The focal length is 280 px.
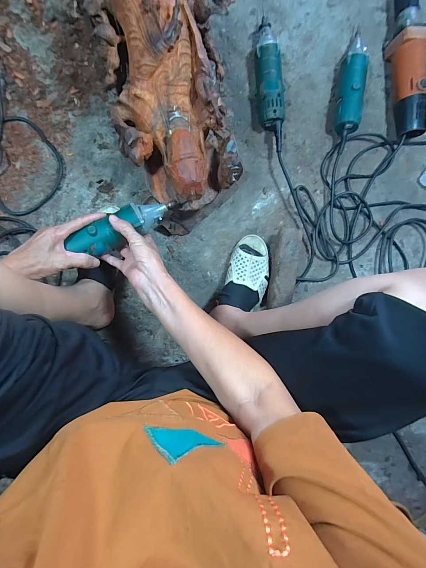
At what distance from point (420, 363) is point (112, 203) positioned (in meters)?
0.571

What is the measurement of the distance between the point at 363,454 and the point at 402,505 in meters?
0.173

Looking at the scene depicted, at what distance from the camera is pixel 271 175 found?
625 millimetres

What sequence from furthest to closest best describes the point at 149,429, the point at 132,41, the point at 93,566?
1. the point at 132,41
2. the point at 149,429
3. the point at 93,566

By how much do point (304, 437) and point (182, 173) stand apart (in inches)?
15.03

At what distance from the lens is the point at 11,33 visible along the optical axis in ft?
1.797

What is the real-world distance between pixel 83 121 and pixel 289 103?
1.436 feet

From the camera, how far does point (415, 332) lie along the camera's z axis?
0.260 meters

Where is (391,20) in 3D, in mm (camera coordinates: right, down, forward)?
(393, -582, 620)

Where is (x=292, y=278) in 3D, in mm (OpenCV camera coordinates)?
(162, -11, 577)

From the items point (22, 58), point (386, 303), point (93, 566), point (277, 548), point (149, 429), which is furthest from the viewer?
point (22, 58)

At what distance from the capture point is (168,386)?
38.5cm

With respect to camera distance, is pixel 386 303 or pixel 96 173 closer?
pixel 386 303

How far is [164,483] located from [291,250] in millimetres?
470

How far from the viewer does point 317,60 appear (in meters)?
0.612

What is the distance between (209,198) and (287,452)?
1.378 ft

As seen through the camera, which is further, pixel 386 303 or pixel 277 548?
pixel 386 303

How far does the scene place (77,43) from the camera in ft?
1.827

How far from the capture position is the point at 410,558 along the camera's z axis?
0.158 metres

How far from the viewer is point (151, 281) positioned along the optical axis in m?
0.416

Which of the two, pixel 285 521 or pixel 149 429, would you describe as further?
pixel 149 429

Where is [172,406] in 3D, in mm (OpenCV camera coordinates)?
(-43, 131, 299)

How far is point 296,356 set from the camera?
0.336 meters
